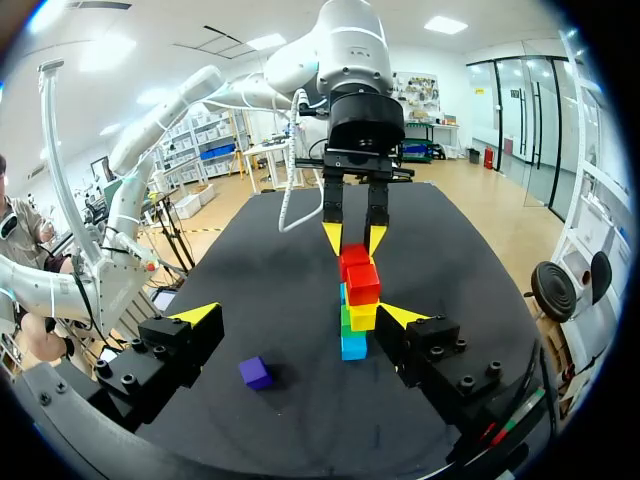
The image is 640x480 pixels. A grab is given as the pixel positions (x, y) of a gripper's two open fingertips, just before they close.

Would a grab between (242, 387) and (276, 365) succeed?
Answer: Yes

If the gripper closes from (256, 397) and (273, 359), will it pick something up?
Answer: Yes

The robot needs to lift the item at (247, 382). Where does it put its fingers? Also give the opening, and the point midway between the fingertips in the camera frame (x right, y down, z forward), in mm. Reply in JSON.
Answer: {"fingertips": [[241, 382], [277, 368]], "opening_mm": 53, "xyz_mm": [-59, 181, 217]}

